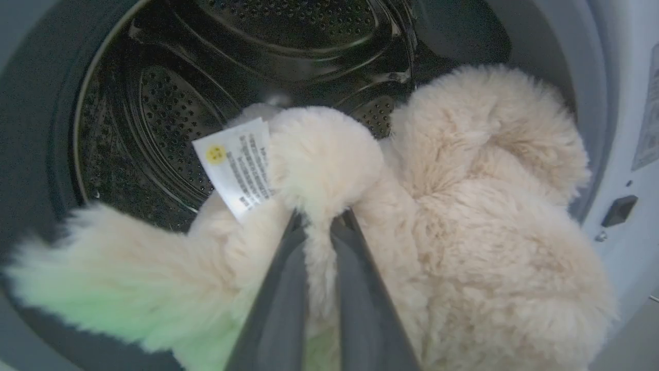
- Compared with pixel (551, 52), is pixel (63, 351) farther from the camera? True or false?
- true
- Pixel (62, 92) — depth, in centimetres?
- Pixel (62, 92) sits about 12 cm away.
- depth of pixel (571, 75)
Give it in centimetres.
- 10 cm from the camera.
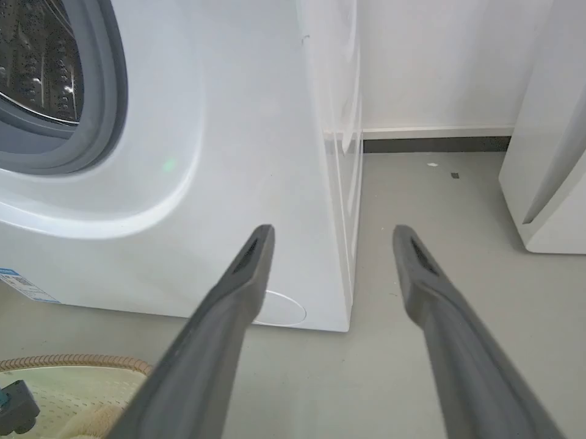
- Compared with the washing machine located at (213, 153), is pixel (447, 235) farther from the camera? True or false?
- true
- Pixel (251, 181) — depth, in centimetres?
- Pixel (251, 181) sits about 26 cm away.
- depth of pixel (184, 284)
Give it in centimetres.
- 42 cm from the camera.
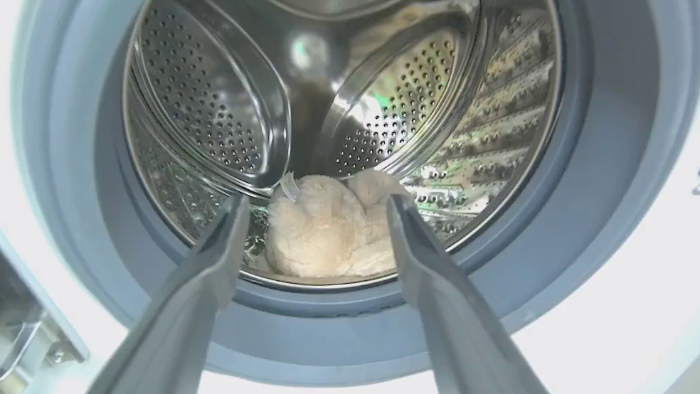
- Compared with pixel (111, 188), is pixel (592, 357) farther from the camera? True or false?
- true
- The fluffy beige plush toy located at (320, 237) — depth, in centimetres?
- The fluffy beige plush toy located at (320, 237) sits about 35 cm away.
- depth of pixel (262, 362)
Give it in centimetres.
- 24 cm from the camera.
